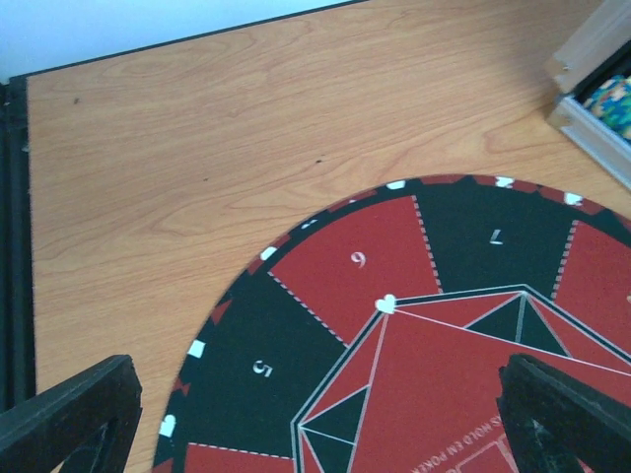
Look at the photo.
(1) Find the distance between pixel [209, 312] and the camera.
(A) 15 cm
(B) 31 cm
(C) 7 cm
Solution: (B) 31 cm
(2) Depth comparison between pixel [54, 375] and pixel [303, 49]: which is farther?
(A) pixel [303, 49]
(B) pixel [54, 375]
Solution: (A) pixel [303, 49]
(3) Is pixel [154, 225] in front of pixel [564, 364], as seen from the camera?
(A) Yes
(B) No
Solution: (B) No
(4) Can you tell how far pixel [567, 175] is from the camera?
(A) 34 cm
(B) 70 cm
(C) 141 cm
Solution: (A) 34 cm
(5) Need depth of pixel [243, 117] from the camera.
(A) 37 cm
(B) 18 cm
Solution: (A) 37 cm
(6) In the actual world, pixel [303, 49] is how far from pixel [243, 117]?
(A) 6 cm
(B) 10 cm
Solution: (B) 10 cm
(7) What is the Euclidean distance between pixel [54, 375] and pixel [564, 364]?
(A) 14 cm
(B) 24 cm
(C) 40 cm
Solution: (C) 40 cm
